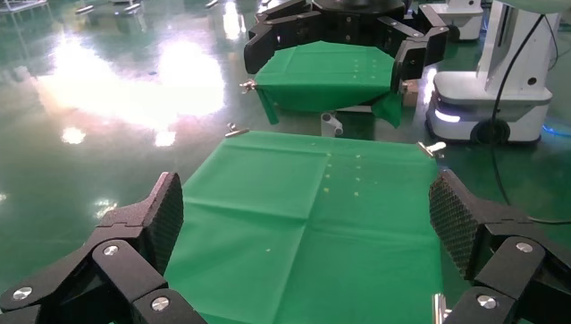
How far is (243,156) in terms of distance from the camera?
3.507 feet

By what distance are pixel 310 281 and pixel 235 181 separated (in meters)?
0.349

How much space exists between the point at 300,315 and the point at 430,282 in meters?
0.256

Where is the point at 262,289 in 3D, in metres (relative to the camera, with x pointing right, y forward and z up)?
(-0.042, 0.700, -0.230)

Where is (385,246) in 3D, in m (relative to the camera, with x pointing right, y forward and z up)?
(0.205, 0.798, -0.173)

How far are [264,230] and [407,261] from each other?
0.974 ft

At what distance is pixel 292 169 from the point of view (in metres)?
1.023

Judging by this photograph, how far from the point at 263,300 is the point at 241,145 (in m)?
0.533

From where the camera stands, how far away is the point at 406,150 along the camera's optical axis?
112.5cm

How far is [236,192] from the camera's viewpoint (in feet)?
3.058

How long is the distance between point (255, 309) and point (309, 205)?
30.2 centimetres

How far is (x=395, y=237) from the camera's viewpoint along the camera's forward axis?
0.823 metres

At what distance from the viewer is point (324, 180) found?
98.7cm

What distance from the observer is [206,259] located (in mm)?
755

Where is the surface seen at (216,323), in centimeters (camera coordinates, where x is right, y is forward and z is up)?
(-11.4, 64.0, -26.7)

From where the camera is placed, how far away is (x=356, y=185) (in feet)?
3.192

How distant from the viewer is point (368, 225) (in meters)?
0.852
